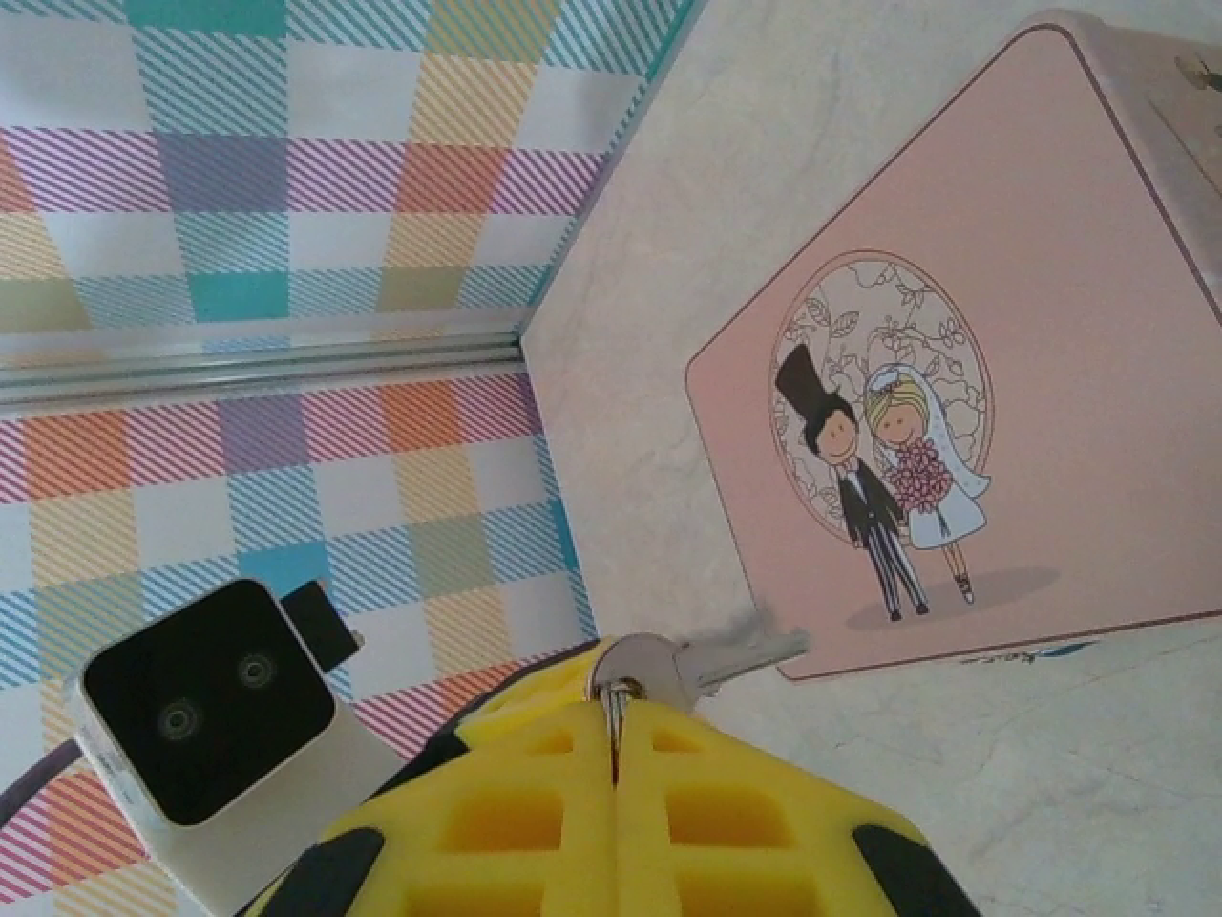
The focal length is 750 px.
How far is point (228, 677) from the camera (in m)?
0.17
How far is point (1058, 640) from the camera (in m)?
0.24
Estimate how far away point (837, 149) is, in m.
0.41
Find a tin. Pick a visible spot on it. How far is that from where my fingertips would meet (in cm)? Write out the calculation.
Where the fingertips would meet: pixel (614, 744), depth: about 9.3 cm
Tin: pixel (993, 306), depth: about 24.3 cm
Ahead = object depth - fingertip depth = 24.3 - 9.3 = 15.0 cm
Right of the fingertips: about 12.6 cm
Down from the fingertips: about -8.5 cm
Straight-line distance = sqrt(ahead^2 + right^2 + down^2) = sqrt(15.0^2 + 12.6^2 + (-8.5)^2) = 21.4 cm
